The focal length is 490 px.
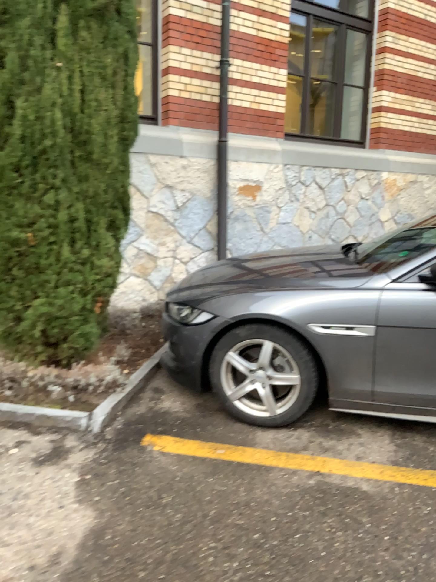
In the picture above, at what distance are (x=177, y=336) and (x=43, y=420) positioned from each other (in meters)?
0.91

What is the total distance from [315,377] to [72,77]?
227 cm

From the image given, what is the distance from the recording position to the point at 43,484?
7.54 feet

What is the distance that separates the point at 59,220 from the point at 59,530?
5.62 ft

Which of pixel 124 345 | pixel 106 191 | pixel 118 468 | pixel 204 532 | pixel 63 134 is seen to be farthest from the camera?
pixel 124 345

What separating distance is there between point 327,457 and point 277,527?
63cm

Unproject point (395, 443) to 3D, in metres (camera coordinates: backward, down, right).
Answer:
(-2.67, 0.87, 0.98)

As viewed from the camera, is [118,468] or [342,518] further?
[118,468]

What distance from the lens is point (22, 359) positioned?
315cm

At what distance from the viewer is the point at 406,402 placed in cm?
262

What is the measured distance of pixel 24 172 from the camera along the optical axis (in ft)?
9.35

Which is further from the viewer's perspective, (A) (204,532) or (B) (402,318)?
(B) (402,318)

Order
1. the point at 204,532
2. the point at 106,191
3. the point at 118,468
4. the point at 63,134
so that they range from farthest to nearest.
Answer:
the point at 106,191, the point at 63,134, the point at 118,468, the point at 204,532

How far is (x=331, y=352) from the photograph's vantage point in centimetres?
267

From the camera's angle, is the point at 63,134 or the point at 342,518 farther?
the point at 63,134

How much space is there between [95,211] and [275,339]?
142 cm

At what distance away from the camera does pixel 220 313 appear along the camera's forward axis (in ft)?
9.21

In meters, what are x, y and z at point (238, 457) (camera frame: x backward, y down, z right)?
(-2.55, 0.90, 0.11)

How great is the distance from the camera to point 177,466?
8.11ft

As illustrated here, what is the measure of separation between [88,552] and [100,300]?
5.86 feet

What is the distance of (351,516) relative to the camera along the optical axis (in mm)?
2111

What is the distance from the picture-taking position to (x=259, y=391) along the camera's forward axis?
283 centimetres

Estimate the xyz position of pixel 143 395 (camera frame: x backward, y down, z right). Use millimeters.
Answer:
(-3242, 739, -494)
